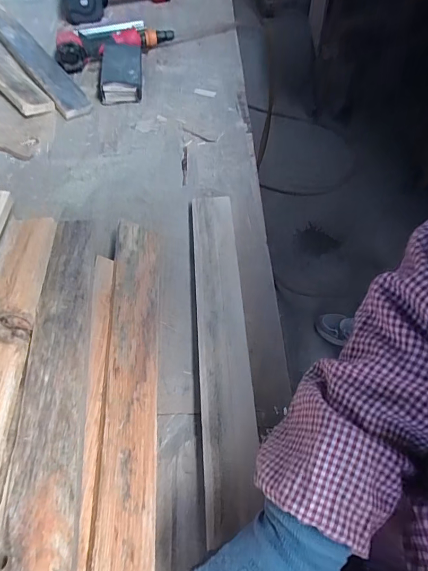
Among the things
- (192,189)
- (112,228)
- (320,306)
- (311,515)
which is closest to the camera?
(311,515)

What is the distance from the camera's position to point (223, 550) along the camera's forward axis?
24.4cm

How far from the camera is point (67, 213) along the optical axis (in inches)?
22.69

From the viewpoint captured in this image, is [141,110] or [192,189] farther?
[141,110]

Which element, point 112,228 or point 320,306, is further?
point 320,306

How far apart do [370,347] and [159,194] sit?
0.442m

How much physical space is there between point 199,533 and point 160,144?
23.84 inches

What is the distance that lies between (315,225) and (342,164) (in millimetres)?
368

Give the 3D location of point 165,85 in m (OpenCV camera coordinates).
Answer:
(-0.096, -0.368, 0.777)

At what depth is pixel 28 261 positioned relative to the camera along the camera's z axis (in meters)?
0.428

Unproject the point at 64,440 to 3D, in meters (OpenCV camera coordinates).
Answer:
(-0.140, 0.145, 0.311)

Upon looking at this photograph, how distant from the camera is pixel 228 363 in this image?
0.413 metres

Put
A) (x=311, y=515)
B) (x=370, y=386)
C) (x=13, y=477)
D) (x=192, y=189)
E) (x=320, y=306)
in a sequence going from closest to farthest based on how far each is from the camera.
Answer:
(x=311, y=515) → (x=370, y=386) → (x=13, y=477) → (x=192, y=189) → (x=320, y=306)

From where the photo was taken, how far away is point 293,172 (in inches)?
63.59

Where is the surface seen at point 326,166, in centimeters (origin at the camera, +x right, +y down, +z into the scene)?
(46.6, -47.2, 167.7)

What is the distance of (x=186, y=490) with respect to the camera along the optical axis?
1.119ft

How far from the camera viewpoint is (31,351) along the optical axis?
36.9 centimetres

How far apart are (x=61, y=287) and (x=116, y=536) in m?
0.274

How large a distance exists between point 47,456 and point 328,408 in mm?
249

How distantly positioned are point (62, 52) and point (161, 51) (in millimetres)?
196

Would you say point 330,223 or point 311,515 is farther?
point 330,223

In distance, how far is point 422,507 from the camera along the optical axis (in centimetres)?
21.8

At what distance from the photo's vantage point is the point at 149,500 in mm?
317
